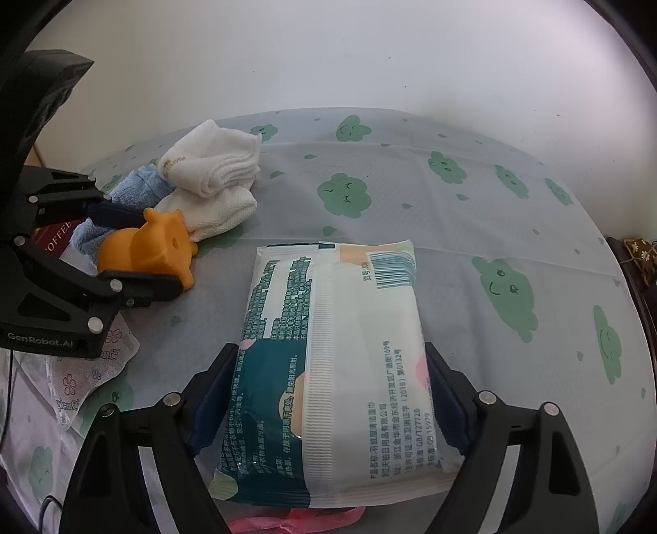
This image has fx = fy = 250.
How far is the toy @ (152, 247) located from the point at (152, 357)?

64 mm.

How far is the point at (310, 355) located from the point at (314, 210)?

125 mm.

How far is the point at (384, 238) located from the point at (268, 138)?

228 mm.

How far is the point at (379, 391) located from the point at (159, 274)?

129 mm.

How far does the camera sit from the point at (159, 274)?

123 mm.

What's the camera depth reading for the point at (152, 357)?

117 mm.

